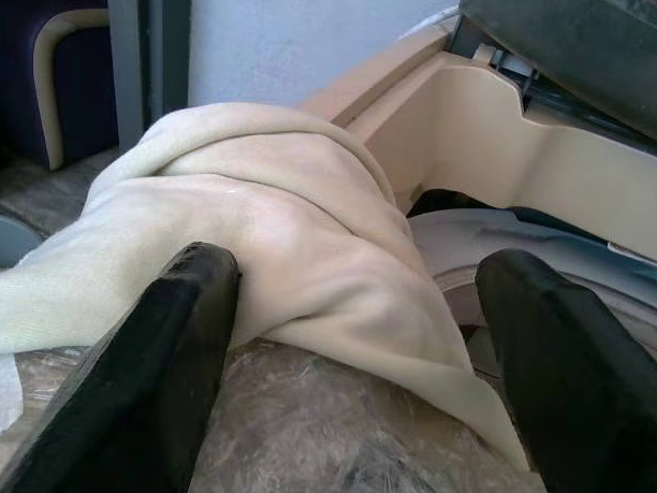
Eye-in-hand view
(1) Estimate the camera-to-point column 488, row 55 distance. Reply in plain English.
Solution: The camera is 302 millimeters from point column 488, row 55.
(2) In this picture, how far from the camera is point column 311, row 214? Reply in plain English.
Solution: 114 millimeters, roughly.
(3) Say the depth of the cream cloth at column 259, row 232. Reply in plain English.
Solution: It's 106 millimeters away.
